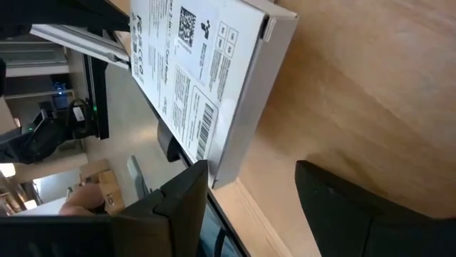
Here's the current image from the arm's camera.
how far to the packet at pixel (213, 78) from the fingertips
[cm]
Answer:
4.6 centimetres
